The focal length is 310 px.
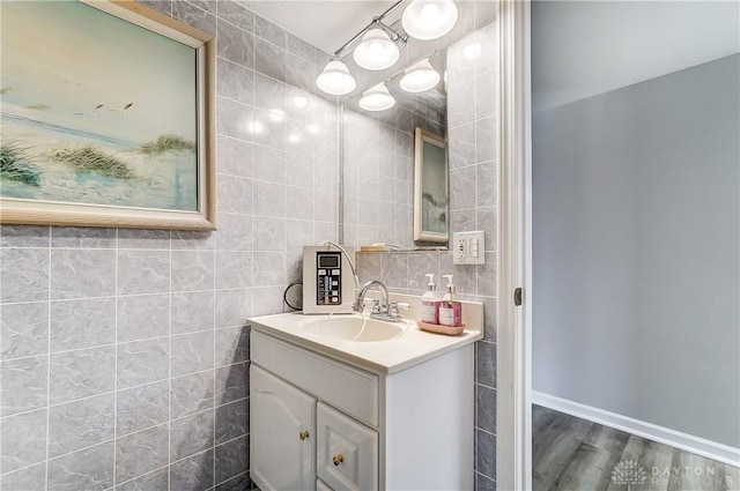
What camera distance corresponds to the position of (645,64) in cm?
171

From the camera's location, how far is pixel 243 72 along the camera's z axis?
1.34 m

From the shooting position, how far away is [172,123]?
1151 mm

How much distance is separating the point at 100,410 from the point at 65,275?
0.45 meters

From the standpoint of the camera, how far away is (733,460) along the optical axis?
159 centimetres

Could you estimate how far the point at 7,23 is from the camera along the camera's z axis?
87 centimetres

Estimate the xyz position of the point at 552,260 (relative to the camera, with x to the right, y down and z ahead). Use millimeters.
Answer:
(1301, 107, 2191)

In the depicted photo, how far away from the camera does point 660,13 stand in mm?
1369

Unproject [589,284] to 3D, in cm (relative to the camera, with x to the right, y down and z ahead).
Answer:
(145, 26, 204)

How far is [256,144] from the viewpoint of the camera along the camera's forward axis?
1.37 metres

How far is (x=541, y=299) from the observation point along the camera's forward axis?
88.0 inches

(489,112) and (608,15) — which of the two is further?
(608,15)

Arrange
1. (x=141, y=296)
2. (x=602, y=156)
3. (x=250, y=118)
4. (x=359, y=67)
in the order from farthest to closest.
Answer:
1. (x=602, y=156)
2. (x=359, y=67)
3. (x=250, y=118)
4. (x=141, y=296)

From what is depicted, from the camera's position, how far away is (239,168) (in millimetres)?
1318

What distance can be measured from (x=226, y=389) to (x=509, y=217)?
4.29 ft

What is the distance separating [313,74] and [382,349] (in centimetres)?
143

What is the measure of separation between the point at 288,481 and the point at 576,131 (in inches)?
100

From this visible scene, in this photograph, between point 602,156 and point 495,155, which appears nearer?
point 495,155

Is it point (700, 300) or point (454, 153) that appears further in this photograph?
point (700, 300)

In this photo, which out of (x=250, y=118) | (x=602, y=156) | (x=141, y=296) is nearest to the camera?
(x=141, y=296)

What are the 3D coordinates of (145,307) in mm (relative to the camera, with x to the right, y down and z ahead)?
(-799, 222, 1090)

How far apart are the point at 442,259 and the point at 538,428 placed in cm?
147

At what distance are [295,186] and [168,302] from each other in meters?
0.73
